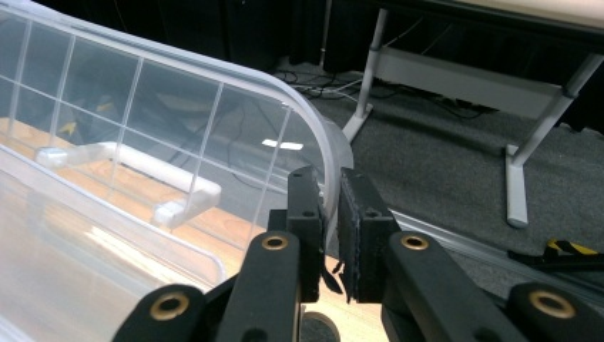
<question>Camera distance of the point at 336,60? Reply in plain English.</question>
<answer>Estimated at 1.9 m.</answer>
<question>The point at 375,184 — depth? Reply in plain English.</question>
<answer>Around 1.3 m.</answer>
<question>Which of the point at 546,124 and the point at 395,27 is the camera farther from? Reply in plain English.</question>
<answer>the point at 395,27</answer>
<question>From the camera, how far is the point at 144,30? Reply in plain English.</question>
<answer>Somewhere near 1.3 m.</answer>
